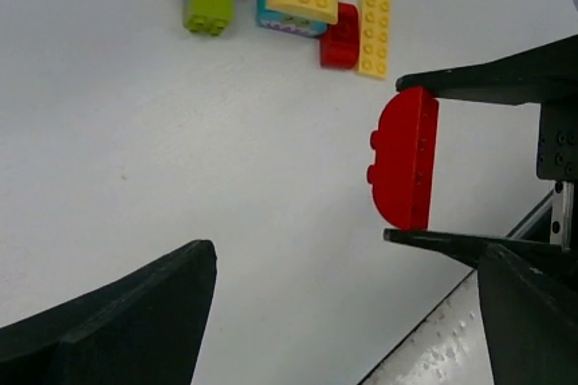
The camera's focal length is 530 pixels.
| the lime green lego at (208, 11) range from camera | 40 centimetres |
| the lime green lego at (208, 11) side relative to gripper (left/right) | left |
